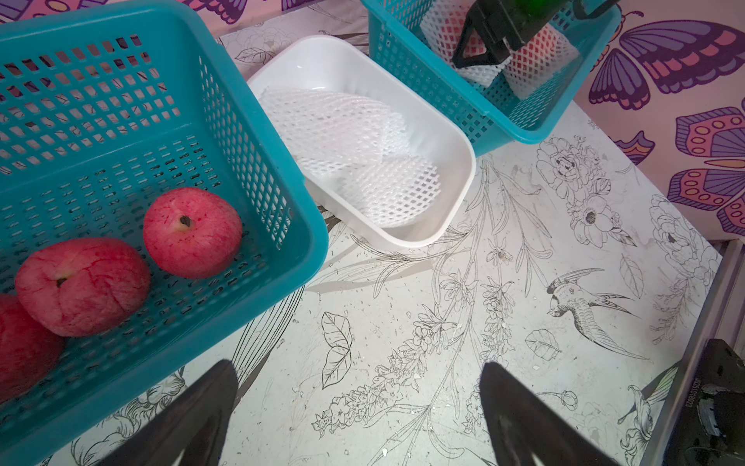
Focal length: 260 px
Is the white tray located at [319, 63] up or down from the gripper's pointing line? To aim directly at the white tray located at [319, 63], the end effector must shift, in its own frame, up.
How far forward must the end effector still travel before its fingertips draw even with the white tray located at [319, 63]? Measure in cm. Roughly 31 centimeters.
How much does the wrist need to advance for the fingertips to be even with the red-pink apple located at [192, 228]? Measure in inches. The red-pink apple located at [192, 228] is 5 inches ahead.
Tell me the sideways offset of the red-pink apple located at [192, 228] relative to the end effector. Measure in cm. 13 centimeters to the left, more or less.
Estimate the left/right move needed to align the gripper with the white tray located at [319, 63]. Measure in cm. Roughly 5 centimeters to the left.
